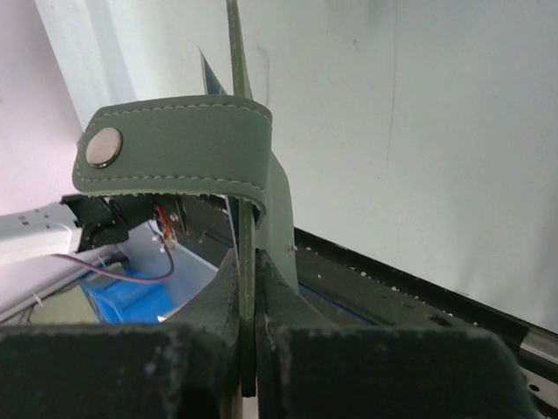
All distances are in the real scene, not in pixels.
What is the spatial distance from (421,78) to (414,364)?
0.821 feet

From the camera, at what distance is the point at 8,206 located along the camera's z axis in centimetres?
74.2

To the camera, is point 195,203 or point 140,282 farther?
point 140,282

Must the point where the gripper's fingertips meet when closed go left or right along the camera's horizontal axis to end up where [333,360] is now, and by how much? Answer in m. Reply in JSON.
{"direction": "right", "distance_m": 0.016}

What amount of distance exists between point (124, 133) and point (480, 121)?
22.3cm

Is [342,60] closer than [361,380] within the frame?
No

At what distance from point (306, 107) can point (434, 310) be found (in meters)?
0.20

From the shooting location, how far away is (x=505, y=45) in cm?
21.2

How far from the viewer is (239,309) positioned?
0.282ft

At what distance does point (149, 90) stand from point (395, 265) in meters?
0.38

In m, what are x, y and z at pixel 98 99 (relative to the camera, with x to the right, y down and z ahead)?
(-0.311, -0.188, 0.619)

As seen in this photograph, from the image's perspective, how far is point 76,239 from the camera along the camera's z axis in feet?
1.67

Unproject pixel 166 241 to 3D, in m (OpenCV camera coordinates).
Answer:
(-0.206, 0.058, 0.667)

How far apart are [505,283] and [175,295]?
647mm

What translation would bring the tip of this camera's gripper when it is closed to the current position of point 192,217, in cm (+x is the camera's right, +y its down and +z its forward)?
(-12.2, -0.5, 41.8)

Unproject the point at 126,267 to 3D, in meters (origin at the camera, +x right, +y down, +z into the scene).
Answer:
(-0.379, 0.144, 0.903)

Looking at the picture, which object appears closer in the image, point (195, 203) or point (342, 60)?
point (342, 60)

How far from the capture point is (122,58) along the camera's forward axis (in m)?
0.50

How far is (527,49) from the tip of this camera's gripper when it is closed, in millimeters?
184

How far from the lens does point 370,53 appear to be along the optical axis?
26.5cm

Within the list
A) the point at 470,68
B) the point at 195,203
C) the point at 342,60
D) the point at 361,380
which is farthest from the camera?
the point at 195,203

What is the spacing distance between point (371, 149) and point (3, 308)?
88.7cm

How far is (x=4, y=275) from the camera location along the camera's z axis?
0.77 meters

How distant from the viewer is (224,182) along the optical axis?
80 millimetres

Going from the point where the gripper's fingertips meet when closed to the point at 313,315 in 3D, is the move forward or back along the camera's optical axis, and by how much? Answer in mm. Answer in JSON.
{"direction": "back", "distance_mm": 65}

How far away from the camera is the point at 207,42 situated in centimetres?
37.2

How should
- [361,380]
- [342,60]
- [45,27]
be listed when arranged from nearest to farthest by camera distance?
1. [361,380]
2. [342,60]
3. [45,27]
